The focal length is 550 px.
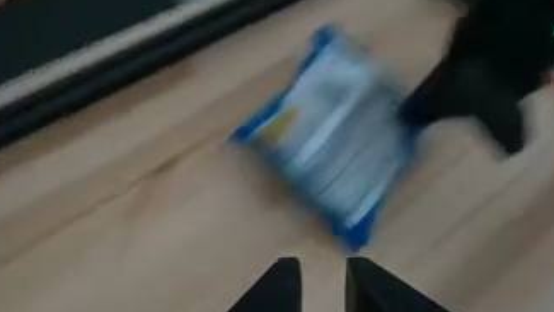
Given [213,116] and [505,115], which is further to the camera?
[213,116]

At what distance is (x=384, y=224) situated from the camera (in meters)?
0.401

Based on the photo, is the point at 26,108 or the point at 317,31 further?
the point at 317,31

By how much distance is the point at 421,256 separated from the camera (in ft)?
1.302

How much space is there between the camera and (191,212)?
36.9 cm

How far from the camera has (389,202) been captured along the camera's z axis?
41.1 cm

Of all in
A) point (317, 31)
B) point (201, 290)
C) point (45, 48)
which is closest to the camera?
point (201, 290)

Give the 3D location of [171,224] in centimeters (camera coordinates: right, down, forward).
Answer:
(-7.0, 4.5, 36.3)

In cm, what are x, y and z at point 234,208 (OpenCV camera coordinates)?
(-2.9, 3.7, 37.8)

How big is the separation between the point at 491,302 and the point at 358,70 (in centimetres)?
19.5

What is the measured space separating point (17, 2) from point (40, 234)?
4.029 feet

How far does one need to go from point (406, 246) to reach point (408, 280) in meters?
0.025

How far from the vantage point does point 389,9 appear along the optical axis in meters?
0.499

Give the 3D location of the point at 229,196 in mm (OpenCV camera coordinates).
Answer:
(-33, 29, 381)

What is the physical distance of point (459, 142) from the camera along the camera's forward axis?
45.2 centimetres

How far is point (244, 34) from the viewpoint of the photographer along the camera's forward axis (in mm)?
445

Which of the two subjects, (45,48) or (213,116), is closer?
(213,116)

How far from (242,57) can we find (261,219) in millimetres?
133

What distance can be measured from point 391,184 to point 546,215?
136 mm

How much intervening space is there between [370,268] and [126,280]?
0.886 ft

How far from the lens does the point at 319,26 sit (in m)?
0.469

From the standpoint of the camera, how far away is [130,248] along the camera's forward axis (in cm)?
34.9

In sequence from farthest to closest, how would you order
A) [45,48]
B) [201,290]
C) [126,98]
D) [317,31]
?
[45,48] > [317,31] > [126,98] > [201,290]
